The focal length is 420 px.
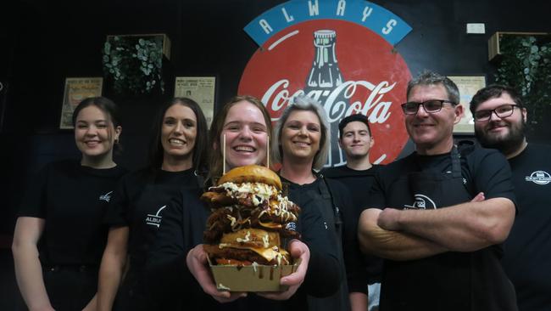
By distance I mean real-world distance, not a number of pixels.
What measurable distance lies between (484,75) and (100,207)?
12.3ft

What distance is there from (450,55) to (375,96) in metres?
0.93

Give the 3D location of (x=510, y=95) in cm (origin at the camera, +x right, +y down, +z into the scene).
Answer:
(133, -34, 238)

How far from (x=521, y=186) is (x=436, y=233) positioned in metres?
0.89

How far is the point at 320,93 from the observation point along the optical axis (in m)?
4.21

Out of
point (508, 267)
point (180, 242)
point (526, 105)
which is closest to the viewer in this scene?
point (180, 242)

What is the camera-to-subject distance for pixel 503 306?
67.9 inches

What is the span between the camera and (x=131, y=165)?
4305 mm

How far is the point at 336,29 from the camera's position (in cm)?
432

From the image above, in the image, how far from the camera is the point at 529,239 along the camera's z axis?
218 centimetres

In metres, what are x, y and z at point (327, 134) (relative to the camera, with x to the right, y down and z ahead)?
(0.30, -0.12, 2.42)

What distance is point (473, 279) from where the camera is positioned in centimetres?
175

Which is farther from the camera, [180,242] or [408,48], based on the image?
[408,48]

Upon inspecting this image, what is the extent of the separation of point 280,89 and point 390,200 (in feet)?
7.96

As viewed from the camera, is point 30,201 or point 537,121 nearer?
point 30,201

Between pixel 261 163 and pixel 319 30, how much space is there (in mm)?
3128

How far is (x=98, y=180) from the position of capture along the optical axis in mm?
2535

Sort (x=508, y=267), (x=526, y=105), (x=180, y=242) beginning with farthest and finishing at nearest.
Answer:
(x=526, y=105) → (x=508, y=267) → (x=180, y=242)

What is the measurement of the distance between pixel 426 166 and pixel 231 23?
123 inches

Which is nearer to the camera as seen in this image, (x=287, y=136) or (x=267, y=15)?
(x=287, y=136)

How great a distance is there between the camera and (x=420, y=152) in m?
2.13

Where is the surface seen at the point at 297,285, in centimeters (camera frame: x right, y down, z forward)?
(6, 35, 114)

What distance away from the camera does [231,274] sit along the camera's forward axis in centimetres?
109
